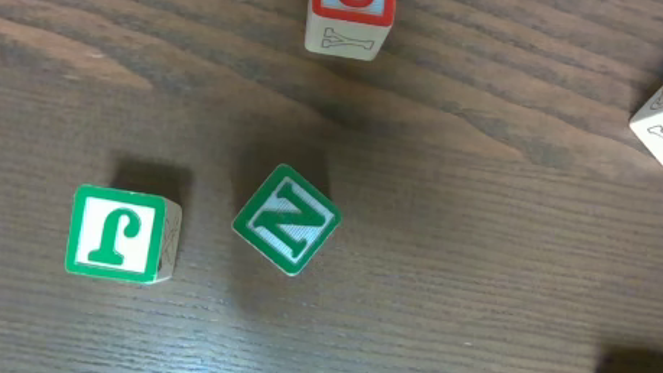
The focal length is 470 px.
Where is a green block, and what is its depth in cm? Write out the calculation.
Position in the image: (286, 221)
Edges: (256, 194), (320, 246)
Size in pixels = sqrt((320 - 256)^2 + (246 - 194)^2) = 82 px
Actual size ≈ 2.9 cm
Distance = focal length * actual size / size in pixels = 470 * 2.9 / 82 = 16.6 cm
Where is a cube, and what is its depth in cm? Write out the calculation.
Position in the image: (350, 20)
Edges: (306, 28), (389, 28)
Size in pixels = 389 - 306 = 83 px
Actual size ≈ 3.1 cm
Distance = focal length * actual size / size in pixels = 470 * 3.1 / 83 = 17.6 cm
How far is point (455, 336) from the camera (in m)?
0.204
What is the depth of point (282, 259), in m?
0.164
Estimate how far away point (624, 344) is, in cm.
21.3
